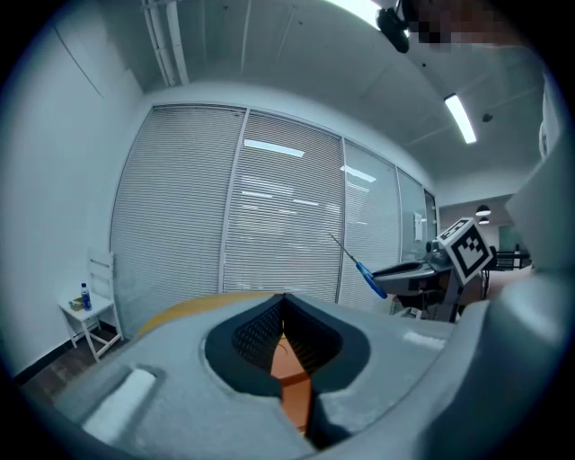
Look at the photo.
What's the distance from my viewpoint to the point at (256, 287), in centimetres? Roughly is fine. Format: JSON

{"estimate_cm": 106}

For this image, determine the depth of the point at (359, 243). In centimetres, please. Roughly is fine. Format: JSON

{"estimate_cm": 142}

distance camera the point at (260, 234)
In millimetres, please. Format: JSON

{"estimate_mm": 1100}

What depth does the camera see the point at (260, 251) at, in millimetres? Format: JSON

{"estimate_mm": 1089}

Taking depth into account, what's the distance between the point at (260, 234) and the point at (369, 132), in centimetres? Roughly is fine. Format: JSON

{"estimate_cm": 221}

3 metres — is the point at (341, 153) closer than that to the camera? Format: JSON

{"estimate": true}

